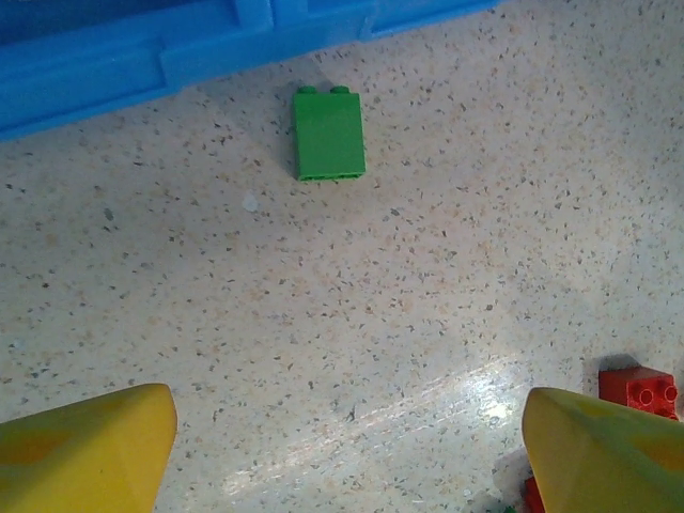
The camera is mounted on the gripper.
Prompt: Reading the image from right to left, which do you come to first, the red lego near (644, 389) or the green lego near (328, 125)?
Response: The red lego.

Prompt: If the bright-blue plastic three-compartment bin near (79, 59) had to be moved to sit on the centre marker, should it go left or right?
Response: Right.

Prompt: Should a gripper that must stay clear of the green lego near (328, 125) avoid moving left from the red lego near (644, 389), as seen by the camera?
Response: Yes.

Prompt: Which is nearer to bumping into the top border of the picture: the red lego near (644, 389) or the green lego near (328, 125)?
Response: The green lego.

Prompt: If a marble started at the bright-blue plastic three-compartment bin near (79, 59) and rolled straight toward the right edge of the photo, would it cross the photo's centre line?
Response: Yes.

